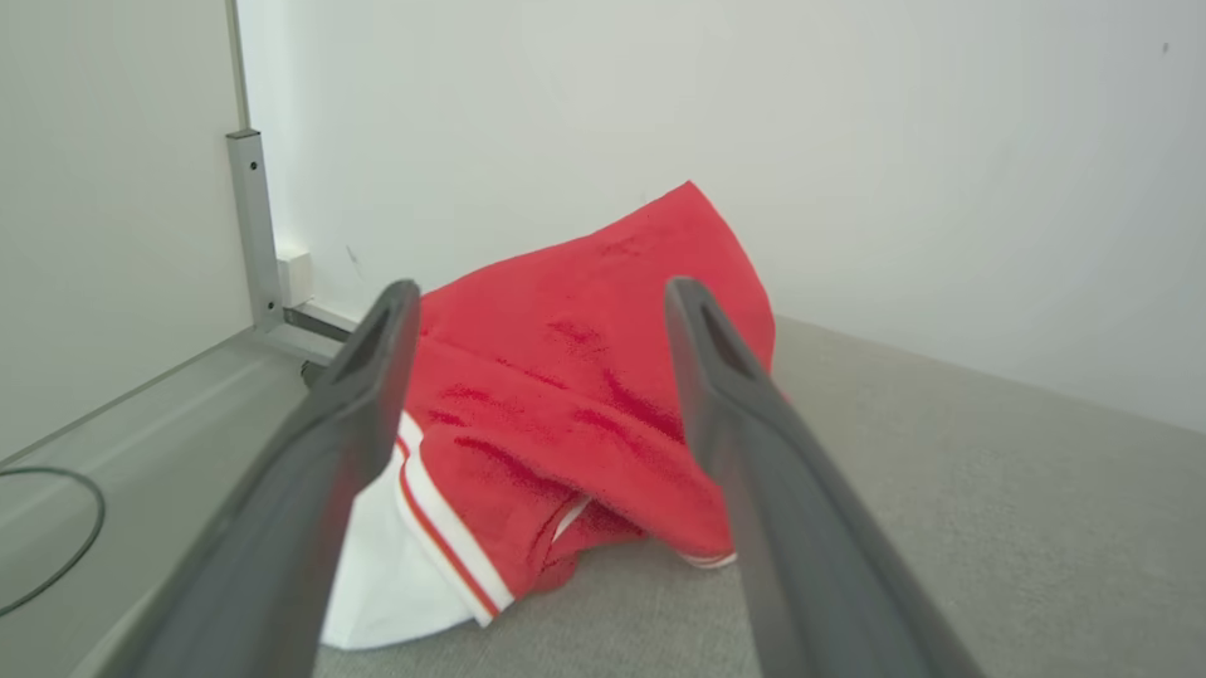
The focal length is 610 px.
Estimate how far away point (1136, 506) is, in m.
0.295
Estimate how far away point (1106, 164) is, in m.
0.505
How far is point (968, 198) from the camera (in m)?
0.563
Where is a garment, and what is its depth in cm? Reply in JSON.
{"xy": [542, 469], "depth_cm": 24.7}
